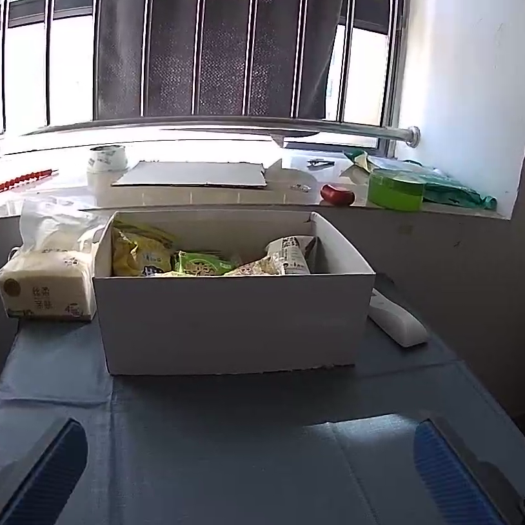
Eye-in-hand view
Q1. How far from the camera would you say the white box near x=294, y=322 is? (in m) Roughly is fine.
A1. 0.40 m

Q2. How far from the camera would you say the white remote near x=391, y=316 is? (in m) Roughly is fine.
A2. 0.50 m

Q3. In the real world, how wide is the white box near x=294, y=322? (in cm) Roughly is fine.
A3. 27 cm

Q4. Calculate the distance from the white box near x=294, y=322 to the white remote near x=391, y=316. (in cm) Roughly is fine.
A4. 18 cm

